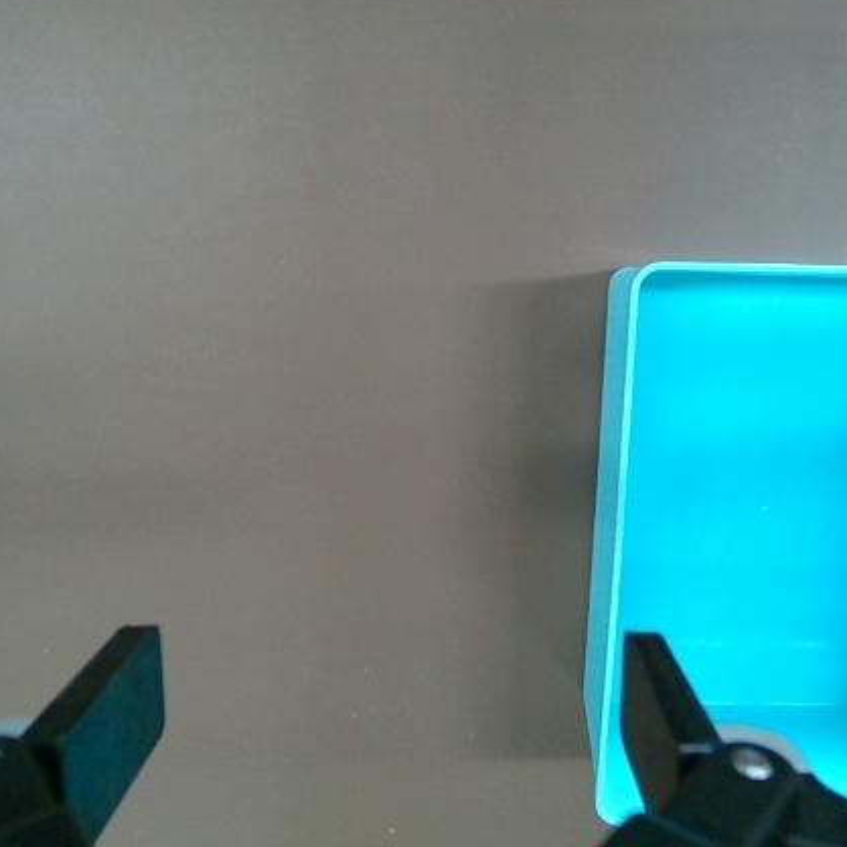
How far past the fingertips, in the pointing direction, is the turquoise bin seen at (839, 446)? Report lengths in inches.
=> The fingertips would come level with the turquoise bin seen at (839, 446) after a forward move of 13.2 inches.
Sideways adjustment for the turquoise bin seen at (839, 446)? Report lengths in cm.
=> I need to move sideways to line up with the turquoise bin seen at (839, 446), and the move is 26.6 centimeters right.
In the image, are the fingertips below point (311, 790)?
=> No.
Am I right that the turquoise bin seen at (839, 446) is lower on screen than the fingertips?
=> No.
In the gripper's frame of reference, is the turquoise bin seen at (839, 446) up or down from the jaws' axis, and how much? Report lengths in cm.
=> In gripper coordinates, the vertical correction needed to align with the turquoise bin seen at (839, 446) is 3.3 centimeters down.
